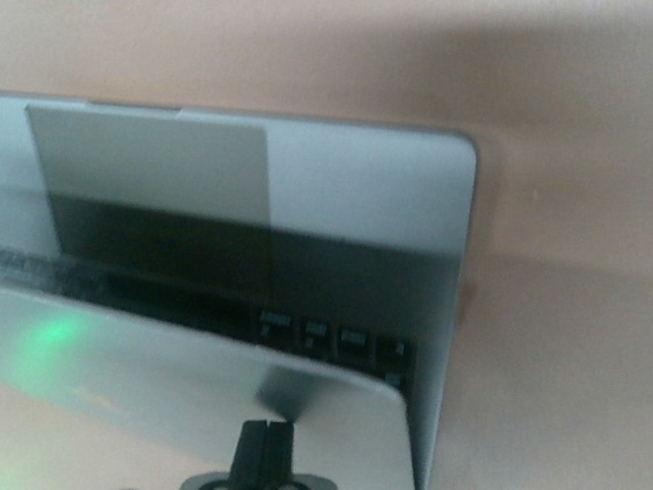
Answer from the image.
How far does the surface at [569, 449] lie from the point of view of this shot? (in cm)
approx. 23.2 cm
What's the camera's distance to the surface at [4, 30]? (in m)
approx. 0.251 m
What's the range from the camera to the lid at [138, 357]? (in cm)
approx. 18.0 cm
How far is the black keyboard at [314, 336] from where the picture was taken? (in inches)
approx. 9.7 in
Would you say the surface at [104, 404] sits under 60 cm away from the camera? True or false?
true
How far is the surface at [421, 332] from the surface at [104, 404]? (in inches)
approx. 6.3 in
